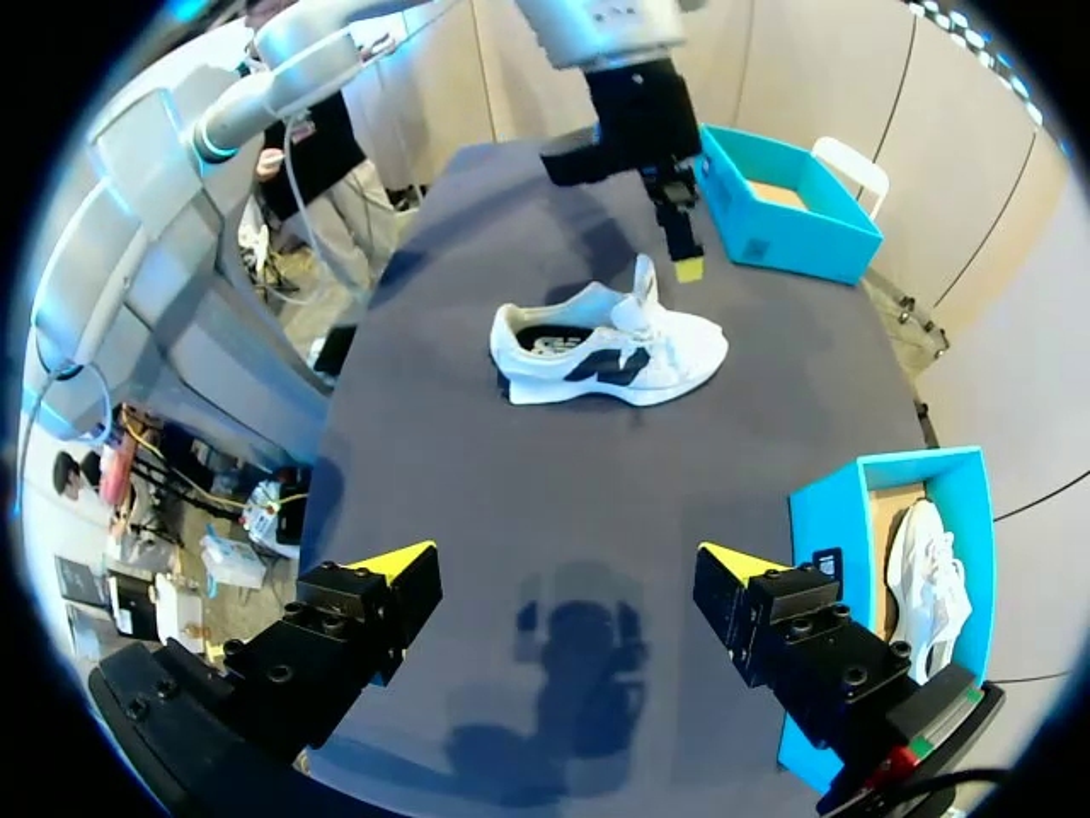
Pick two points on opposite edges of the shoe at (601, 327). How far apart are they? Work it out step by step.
True size ≈ 14.9 cm
Endpoints: (586, 286), (629, 403)
Apparent size = √((629 - 586)² + (403 - 286)²) = 125 px
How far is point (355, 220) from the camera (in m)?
1.056
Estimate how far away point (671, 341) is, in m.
0.397
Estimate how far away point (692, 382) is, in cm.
42.3
